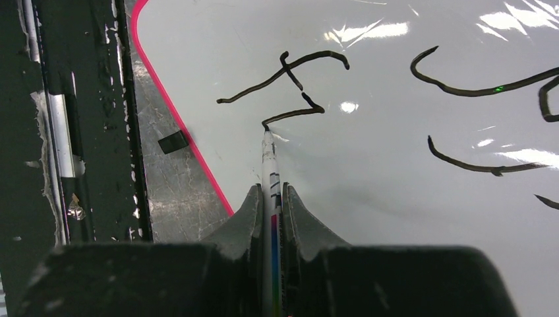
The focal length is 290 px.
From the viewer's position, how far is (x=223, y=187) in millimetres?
230

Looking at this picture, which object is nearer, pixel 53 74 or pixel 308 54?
pixel 308 54

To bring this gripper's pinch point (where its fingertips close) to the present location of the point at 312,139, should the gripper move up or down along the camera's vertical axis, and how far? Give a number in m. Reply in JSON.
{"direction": "up", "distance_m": 0.029}

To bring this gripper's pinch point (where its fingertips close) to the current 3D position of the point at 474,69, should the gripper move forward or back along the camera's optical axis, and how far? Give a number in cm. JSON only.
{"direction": "back", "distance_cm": 1.9}

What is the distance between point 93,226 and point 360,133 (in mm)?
236

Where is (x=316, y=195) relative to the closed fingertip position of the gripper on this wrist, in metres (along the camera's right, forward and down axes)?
(0.027, 0.042, 0.007)

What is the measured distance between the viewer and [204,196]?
0.843 ft

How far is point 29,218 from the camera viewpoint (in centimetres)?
23.6

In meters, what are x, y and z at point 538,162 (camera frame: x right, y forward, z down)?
(0.121, 0.131, 0.001)

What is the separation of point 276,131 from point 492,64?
118 mm

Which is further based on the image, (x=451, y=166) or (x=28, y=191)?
(x=28, y=191)

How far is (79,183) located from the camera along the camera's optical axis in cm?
24.2

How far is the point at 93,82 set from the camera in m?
0.239

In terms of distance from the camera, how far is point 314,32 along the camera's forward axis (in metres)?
0.157

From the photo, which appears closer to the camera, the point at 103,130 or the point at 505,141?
the point at 505,141

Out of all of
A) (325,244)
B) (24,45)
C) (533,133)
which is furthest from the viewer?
(24,45)

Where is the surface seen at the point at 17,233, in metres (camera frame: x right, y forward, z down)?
(-0.217, 0.236, 0.061)

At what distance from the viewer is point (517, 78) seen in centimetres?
12.5

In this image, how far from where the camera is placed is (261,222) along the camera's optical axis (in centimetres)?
9.6

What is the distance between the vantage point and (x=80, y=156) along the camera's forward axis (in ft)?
0.792

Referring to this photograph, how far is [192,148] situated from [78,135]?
0.102 meters

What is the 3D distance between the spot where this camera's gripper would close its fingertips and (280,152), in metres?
0.049

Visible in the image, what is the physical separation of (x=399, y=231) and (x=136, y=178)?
214mm

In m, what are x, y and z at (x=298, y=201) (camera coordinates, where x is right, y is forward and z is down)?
(0.008, 0.116, 0.017)

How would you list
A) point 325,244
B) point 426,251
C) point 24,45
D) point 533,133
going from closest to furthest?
point 426,251, point 325,244, point 533,133, point 24,45

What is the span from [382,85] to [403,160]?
4.3 centimetres

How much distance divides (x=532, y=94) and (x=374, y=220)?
0.328ft
